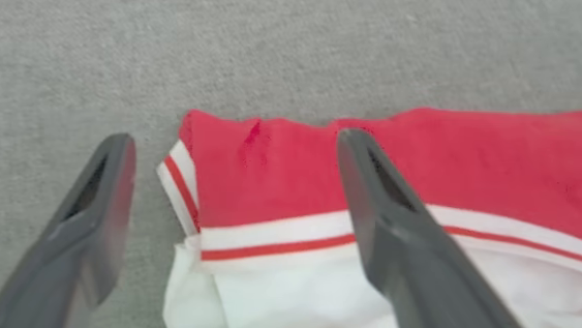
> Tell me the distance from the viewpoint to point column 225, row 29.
about 229 millimeters
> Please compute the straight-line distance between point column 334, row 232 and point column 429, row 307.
about 122 millimeters
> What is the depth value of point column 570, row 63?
about 251 millimeters
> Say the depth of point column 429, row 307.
about 73 millimeters
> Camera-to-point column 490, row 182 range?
about 209 millimeters
